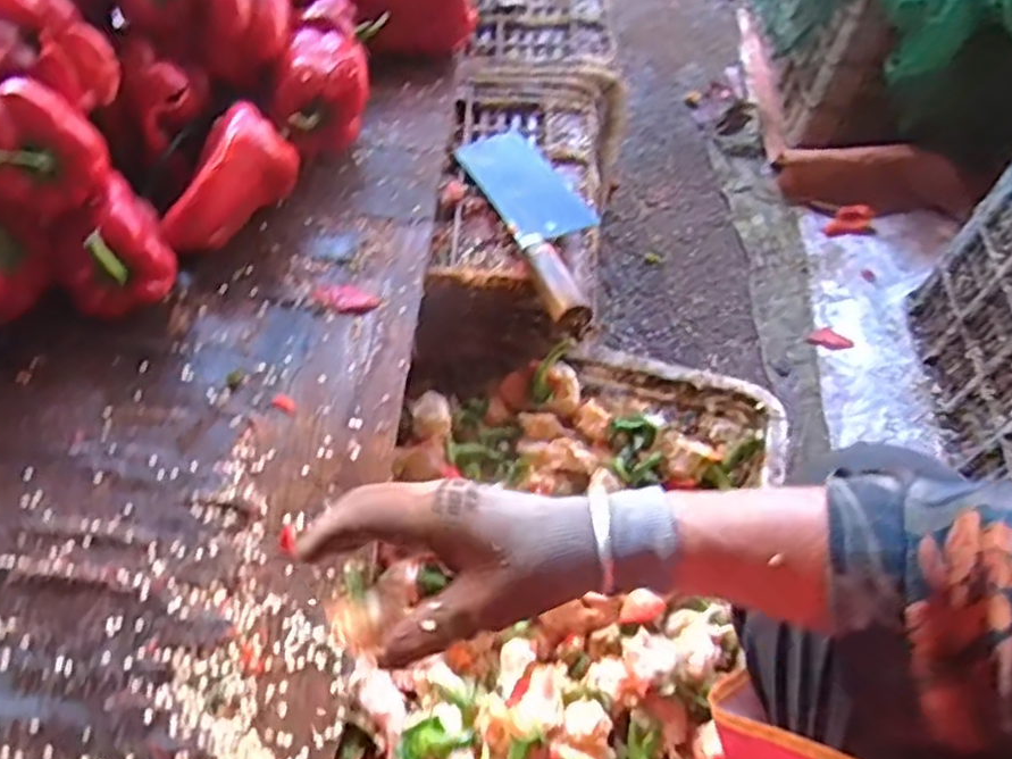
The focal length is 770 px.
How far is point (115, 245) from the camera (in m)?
0.55
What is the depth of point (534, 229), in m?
0.66
